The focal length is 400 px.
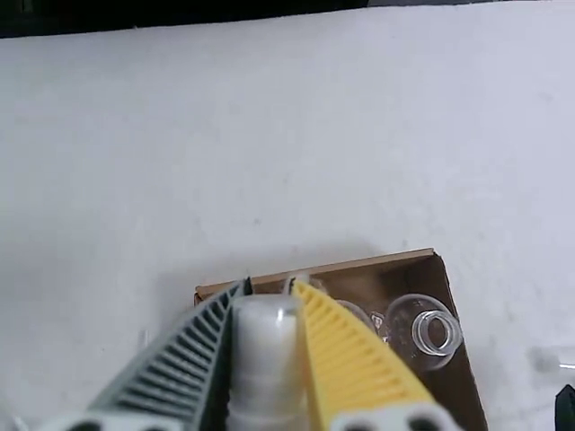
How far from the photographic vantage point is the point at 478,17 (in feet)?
1.289

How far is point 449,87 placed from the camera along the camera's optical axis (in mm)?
366

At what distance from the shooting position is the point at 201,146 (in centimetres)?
32.7

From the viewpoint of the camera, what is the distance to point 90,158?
315mm

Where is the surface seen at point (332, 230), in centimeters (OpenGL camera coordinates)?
(3.4, -1.1, -31.9)

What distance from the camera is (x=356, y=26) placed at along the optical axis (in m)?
0.374

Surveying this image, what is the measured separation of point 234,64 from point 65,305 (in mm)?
232

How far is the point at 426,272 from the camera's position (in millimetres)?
283

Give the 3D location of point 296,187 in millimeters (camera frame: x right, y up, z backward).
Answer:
(6, 24, -326)

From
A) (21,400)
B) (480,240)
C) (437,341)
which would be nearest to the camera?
(437,341)

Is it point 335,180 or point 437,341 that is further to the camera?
point 335,180

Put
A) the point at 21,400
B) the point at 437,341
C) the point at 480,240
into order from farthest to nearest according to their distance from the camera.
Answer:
1. the point at 480,240
2. the point at 21,400
3. the point at 437,341

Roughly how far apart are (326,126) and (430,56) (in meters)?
0.125

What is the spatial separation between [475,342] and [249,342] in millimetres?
256

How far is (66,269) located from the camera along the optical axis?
0.289m

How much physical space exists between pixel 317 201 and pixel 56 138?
0.689 feet

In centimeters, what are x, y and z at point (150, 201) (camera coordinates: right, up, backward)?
(-10.6, 1.1, -31.1)

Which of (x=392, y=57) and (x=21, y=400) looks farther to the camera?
(x=392, y=57)

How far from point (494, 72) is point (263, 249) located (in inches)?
10.68

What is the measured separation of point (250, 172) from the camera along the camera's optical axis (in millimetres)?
325

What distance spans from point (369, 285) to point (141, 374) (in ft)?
0.777

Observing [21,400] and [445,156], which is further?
[445,156]

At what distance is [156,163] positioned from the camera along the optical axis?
0.320 meters
